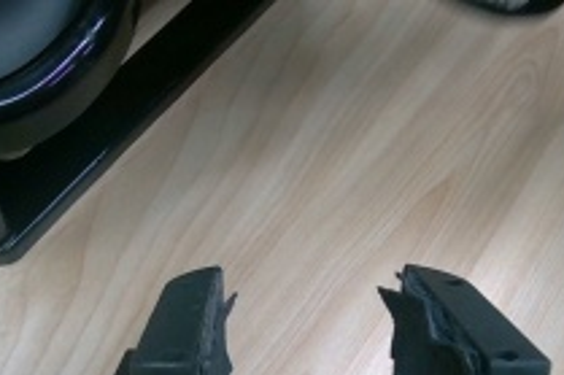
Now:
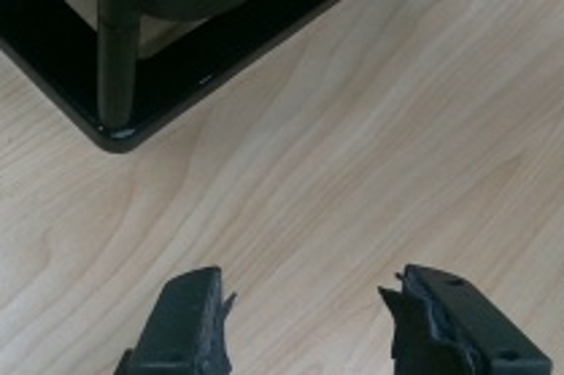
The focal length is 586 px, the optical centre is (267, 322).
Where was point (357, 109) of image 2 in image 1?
[262, 162]
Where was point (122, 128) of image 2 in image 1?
[3, 241]
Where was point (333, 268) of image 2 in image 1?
[252, 347]
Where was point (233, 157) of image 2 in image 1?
[131, 244]
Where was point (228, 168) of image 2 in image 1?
[126, 258]
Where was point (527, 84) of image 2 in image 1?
[449, 96]
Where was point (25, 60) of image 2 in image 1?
out of view
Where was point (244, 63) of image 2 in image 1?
[131, 137]
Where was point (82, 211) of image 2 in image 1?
out of view
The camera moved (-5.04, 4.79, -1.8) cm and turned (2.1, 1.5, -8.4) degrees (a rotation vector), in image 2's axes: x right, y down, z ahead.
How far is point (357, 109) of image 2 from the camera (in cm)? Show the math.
In image 1: (262, 162)
Lens distortion: small
Without the rotation = (262, 162) rotated by (-2.1, -1.5, 8.4) degrees = (268, 185)
Parallax in x = 268 - 357 = -89 px
Pixels from centre = 268 - 267 = 1 px
Depth = (focal length · move right - pixels from centre · move ahead) / parallax = (586 · (-5.04) - 1 · (-1.8)) / (-89) = (-2953.44 - (-1.8)) / (-89) = -2951.64 / (-89) = 33.2 cm
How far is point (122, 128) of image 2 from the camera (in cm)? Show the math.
In image 1: (3, 241)
Lens distortion: small
Without the rotation = (3, 241) rotated by (-2.1, -1.5, 8.4) degrees = (-1, 223)
Parallax in x = -1 - 122 = -123 px
Pixels from centre = -1 - 267 = -268 px
Depth = (focal length · move right - pixels from centre · move ahead) / parallax = (586 · (-5.04) - (-268) · (-1.8)) / (-123) = (-2953.44 - 482.4) / (-123) = -3435.84 / (-123) = 27.9 cm
